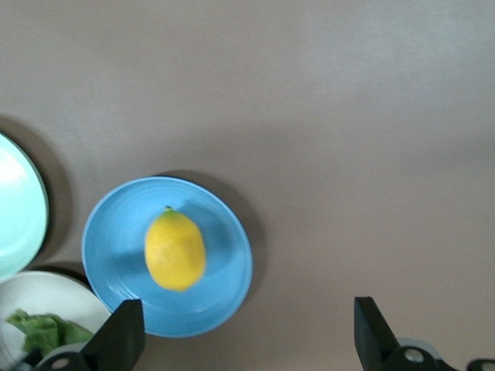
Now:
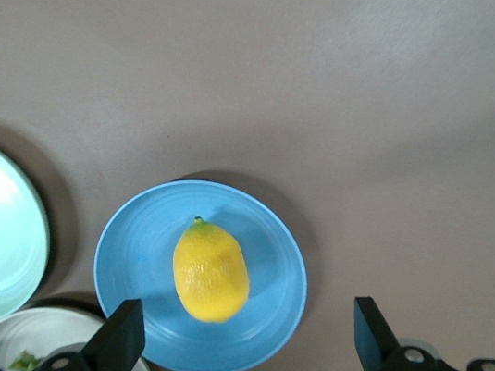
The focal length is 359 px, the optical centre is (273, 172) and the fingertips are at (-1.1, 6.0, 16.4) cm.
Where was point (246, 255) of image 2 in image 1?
[206, 240]
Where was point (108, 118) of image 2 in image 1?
[104, 122]
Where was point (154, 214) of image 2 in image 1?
[134, 202]
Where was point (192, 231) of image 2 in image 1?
[162, 217]
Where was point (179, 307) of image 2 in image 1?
[146, 275]
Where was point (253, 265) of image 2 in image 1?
[211, 248]
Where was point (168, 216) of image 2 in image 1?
[147, 204]
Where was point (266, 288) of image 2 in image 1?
[220, 268]
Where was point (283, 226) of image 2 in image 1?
[236, 220]
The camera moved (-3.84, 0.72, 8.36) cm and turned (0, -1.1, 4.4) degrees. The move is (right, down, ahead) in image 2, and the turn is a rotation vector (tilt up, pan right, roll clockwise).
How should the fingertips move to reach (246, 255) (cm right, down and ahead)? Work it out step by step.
Same point in image 1: (206, 240)
Lens distortion: small
With the camera's turn undone = (206, 240) rotated by (0, 1.1, -4.4) degrees = (218, 244)
Shift in x = 218 − 246 = -28 px
Pixels from centre = 218 − 273 = -55 px
Depth = (focal length × move right − pixels from centre × move ahead) ÷ shift = (359 × (-3.84) − (-55) × 8.36) ÷ (-28) = (-1378.56 − (-459.8)) ÷ (-28) = -918.76 ÷ (-28) = 32.8 cm
Right of the camera = (x − centre x) × depth ÷ focal length = (246 − 273) × 32.8 ÷ 359 = -2.5 cm
Down from the camera = (y − centre y) × depth ÷ focal length = (255 − 172) × 32.8 ÷ 359 = 7.6 cm
Offset = (right, down, depth) − fingertips = (-2.5, 7.6, 32.8) − (-1.1, 6.0, 16.4) = (-1.4, 1.6, 16.4) cm
Between the fingers? no
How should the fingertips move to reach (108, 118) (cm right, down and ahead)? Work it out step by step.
Same point in image 1: (104, 122)
Lens distortion: small
With the camera's turn undone = (104, 122) rotated by (0, 1.1, -4.4) degrees = (109, 135)
Shift in y = 135 − 118 = 17 px
Pixels from centre = 135 − 172 = -37 px
Depth = (focal length × move down − pixels from centre × move ahead) ÷ shift = (359 × 0.72 − (-37) × 8.36) ÷ 17 = (258.48 − (-309.32)) ÷ 17 = 567.8 ÷ 17 = 33.4 cm
Right of the camera = (x − centre x) × depth ÷ focal length = (108 − 273) × 33.4 ÷ 359 = -15.4 cm
Down from the camera = (y − centre y) × depth ÷ focal length = (118 − 172) × 33.4 ÷ 359 = -5.0 cm
Offset = (right, down, depth) − fingertips = (-15.4, -5.0, 33.4) − (-1.1, 6.0, 16.4) = (-14.3, -11.0, 17.0) cm
Between the fingers? no
